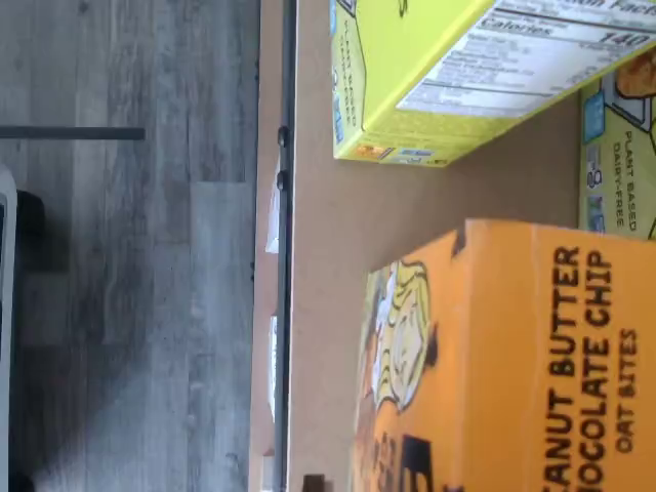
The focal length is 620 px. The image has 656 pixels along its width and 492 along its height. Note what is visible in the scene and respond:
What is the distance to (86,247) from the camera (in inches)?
36.33

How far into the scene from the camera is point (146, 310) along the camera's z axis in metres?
0.927

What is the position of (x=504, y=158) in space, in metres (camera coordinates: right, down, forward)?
(0.073, -0.043, 0.268)

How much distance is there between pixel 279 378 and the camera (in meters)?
0.271

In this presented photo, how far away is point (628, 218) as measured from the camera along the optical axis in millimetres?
238

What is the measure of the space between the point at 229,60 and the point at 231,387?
1.665ft

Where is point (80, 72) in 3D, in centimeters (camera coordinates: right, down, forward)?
(-38.9, -28.1, 94.5)

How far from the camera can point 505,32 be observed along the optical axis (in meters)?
0.136

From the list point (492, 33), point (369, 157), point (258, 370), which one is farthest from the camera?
point (258, 370)

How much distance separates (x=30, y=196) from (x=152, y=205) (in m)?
0.177

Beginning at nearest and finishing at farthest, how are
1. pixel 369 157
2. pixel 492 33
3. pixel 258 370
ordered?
pixel 492 33 < pixel 369 157 < pixel 258 370

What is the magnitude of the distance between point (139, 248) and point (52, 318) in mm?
158

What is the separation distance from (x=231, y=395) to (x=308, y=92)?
2.441 feet

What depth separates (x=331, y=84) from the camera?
0.849ft

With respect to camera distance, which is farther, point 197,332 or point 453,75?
point 197,332

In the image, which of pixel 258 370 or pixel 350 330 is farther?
pixel 258 370

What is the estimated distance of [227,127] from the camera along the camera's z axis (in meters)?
0.967

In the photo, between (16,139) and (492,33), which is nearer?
(492,33)

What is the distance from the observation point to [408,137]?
21.9 centimetres

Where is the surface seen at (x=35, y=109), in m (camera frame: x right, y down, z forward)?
(-0.451, -0.222, 0.932)

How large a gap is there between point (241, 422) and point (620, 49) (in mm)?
867

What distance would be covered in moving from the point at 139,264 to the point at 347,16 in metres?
0.776

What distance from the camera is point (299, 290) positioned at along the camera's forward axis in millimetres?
249
